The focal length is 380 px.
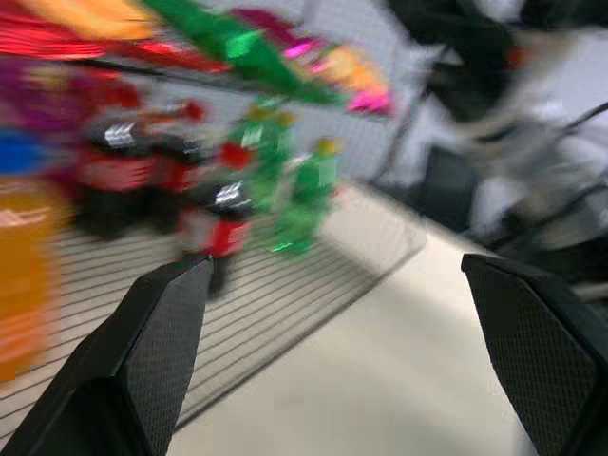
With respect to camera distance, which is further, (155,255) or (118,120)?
(155,255)

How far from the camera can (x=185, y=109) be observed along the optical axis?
1.204 ft

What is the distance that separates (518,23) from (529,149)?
0.280ft

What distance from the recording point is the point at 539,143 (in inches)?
10.23

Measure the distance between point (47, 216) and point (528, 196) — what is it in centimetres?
32.6

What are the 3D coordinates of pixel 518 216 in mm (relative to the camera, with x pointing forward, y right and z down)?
(309, 177, -12)

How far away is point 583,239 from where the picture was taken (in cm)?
28.5

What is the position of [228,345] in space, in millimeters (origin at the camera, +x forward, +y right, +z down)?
(325, -67, 100)

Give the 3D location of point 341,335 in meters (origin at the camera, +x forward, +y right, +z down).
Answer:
(0.393, 0.038, 0.111)

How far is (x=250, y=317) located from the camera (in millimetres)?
365

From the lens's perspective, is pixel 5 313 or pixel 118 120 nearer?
pixel 5 313

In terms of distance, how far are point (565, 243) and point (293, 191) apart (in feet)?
0.92

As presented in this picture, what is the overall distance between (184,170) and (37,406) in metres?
0.35

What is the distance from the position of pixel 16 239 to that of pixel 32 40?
0.11 meters

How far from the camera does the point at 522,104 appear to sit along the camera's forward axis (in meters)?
0.24

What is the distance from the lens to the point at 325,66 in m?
0.39

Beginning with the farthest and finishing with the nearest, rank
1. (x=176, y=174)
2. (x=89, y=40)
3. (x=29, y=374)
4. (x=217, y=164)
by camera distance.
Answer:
(x=176, y=174)
(x=217, y=164)
(x=29, y=374)
(x=89, y=40)

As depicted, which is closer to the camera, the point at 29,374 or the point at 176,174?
the point at 29,374

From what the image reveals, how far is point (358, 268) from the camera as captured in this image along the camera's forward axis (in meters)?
0.54

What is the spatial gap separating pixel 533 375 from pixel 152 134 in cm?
37.6

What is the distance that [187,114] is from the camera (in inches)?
14.51

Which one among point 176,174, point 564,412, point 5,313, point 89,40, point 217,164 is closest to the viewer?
point 564,412

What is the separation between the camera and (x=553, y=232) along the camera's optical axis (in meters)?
0.29
